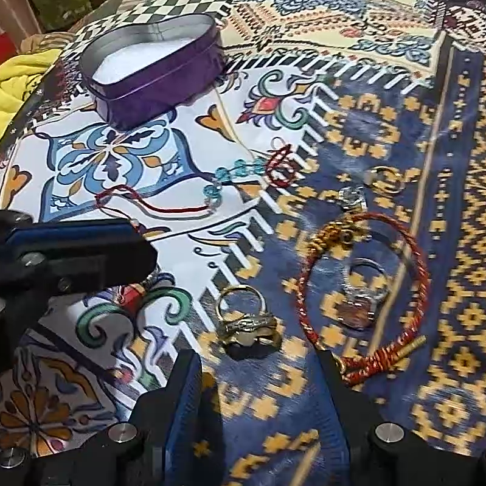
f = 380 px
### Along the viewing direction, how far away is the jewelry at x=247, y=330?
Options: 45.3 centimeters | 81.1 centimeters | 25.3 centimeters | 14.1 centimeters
14.1 centimeters

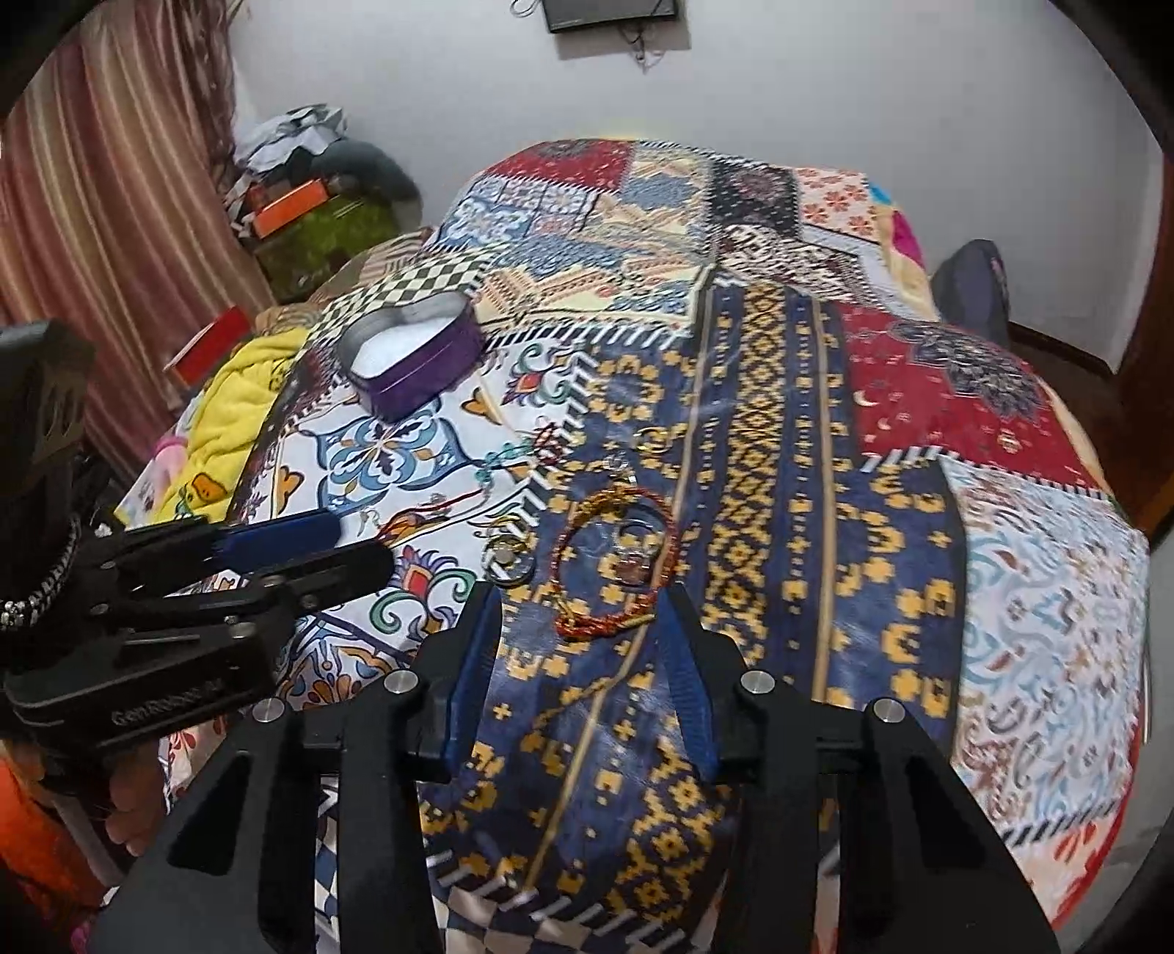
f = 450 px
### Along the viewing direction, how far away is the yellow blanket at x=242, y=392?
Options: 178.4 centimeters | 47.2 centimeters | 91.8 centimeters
47.2 centimeters

